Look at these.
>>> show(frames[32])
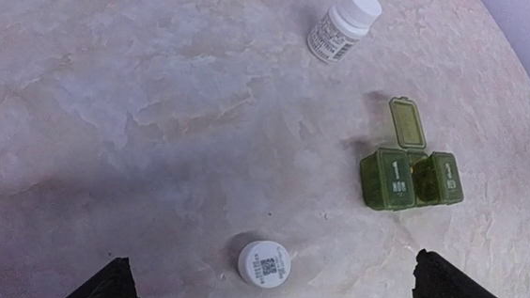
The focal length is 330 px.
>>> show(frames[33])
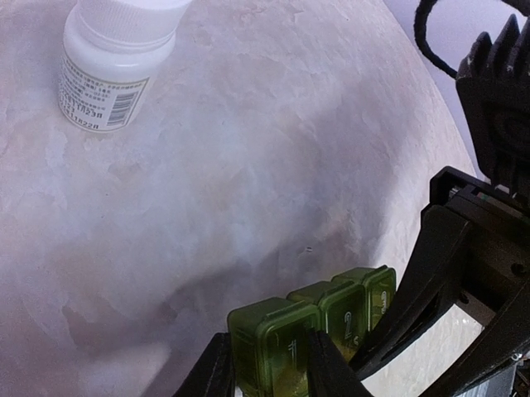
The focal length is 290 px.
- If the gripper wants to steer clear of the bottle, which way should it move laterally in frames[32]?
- left
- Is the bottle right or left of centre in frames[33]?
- left
